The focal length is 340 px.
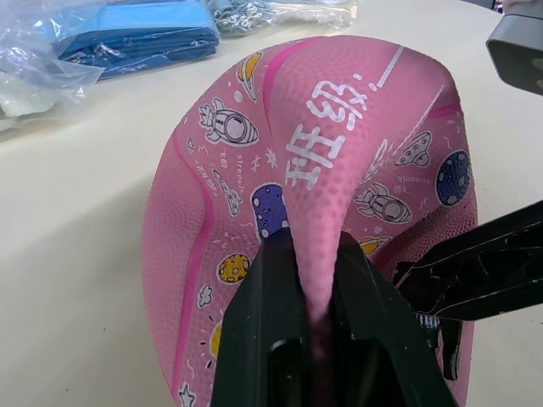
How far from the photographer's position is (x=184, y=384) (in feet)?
0.342

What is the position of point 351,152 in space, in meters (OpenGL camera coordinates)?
(0.017, 0.011, -0.067)

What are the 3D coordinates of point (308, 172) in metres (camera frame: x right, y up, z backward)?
(0.008, 0.007, -0.067)

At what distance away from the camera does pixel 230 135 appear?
4.42 inches

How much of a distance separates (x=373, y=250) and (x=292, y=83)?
8.0 centimetres

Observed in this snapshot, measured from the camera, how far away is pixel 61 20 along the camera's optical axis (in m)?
0.344

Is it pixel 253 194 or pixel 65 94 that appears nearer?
pixel 253 194

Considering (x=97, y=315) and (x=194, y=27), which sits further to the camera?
(x=194, y=27)

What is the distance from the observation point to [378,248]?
13.2 cm

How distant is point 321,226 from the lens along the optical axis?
63mm

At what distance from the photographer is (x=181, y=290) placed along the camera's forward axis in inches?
4.70

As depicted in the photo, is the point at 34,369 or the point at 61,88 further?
the point at 61,88

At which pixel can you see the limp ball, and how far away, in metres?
(339, 170), 0.065 metres

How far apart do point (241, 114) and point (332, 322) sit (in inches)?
2.79

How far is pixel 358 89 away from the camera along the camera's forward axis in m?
0.076

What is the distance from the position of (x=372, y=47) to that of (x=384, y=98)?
0.061 ft

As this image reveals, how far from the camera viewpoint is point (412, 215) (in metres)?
0.128

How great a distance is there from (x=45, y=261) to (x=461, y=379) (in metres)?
0.251
